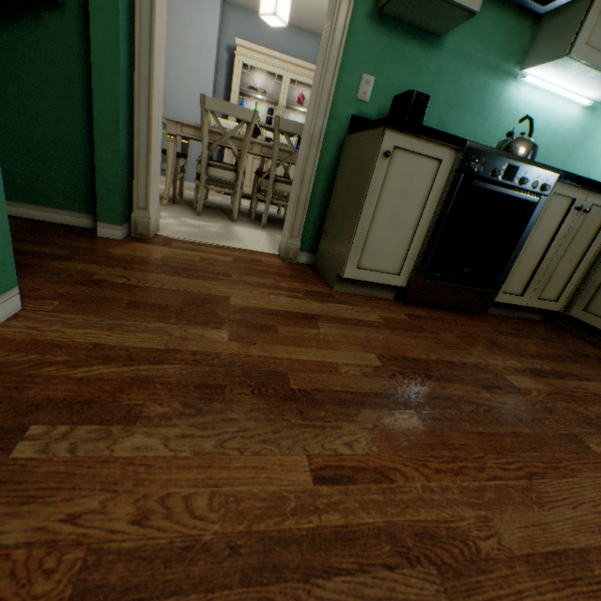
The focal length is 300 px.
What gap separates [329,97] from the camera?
1.74 metres

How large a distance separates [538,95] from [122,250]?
2752 millimetres

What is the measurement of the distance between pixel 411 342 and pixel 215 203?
326cm

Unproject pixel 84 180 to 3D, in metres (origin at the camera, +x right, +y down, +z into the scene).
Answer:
(-1.23, -0.68, 1.71)

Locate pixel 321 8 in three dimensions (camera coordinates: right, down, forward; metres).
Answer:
(0.27, -3.68, 3.79)

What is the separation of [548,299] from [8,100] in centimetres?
330

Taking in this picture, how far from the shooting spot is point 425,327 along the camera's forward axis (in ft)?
5.11

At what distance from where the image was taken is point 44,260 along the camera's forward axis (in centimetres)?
129

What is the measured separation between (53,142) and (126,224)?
1.70 feet

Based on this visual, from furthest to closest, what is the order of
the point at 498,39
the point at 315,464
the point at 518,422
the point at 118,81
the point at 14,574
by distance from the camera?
1. the point at 498,39
2. the point at 118,81
3. the point at 518,422
4. the point at 315,464
5. the point at 14,574

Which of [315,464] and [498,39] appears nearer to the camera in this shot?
[315,464]

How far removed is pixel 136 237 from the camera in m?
1.86

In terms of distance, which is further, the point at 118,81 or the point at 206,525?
the point at 118,81

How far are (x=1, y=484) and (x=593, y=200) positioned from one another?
104 inches

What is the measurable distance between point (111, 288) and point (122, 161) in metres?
0.84

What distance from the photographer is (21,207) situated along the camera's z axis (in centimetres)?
170

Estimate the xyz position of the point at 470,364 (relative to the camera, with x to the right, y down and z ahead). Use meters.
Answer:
(0.73, 0.27, 1.28)

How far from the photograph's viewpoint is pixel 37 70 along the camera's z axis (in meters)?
1.48

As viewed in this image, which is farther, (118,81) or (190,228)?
(190,228)

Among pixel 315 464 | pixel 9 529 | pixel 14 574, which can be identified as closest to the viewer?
pixel 14 574

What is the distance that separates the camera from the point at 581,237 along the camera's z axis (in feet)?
6.01

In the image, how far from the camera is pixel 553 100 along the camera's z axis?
200cm

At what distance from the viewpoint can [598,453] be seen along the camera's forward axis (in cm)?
93
